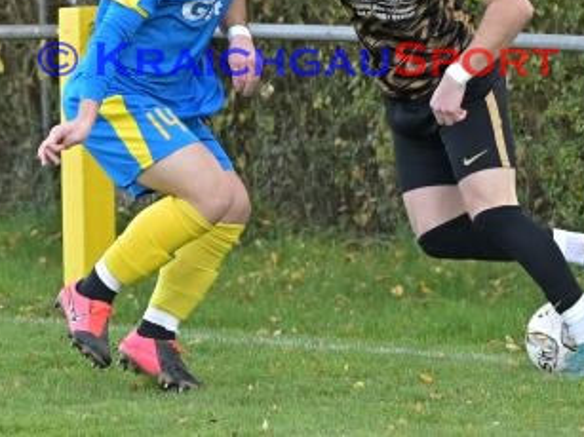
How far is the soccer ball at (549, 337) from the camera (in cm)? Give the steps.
Edges: (549, 303), (549, 372)
True size ≈ 23.7 cm
Apparent size = 372 − 303 = 69 px
Focal length ≈ 4720 px
Distance from the camera = focal length × true size ÷ apparent size = 4720 × 23.7 ÷ 69 = 1621.2 cm
